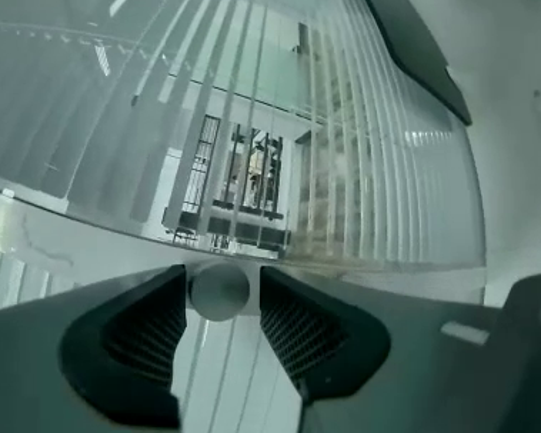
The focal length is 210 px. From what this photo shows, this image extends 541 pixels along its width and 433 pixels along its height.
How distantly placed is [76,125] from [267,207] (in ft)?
0.517

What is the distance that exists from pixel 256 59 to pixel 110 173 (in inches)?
6.89

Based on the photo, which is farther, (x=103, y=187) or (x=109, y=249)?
(x=103, y=187)

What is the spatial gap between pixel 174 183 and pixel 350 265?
0.152 metres

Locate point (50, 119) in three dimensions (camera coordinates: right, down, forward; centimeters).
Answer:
(-16.1, -6.4, 9.6)

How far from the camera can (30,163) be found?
0.089 metres

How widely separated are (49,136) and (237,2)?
0.266 m

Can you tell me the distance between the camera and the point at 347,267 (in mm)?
169

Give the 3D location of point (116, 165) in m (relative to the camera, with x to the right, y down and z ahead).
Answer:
(-0.103, -0.031, 0.119)

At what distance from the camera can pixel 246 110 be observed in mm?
166

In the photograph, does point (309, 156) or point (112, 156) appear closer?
point (112, 156)

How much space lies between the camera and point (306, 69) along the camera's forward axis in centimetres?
20.4

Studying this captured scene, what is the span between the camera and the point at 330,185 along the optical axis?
190mm

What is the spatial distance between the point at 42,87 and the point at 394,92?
40.0cm

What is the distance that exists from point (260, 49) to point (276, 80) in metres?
0.044

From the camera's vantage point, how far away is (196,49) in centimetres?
15.4

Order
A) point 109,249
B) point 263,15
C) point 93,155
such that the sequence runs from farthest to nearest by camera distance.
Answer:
point 263,15, point 93,155, point 109,249

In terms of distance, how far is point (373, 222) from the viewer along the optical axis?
20.3cm

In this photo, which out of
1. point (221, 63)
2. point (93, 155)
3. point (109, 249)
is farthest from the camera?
point (221, 63)

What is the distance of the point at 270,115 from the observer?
17.6 centimetres

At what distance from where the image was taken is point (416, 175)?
0.249 meters

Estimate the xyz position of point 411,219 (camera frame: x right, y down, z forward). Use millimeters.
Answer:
(155, 9, 230)
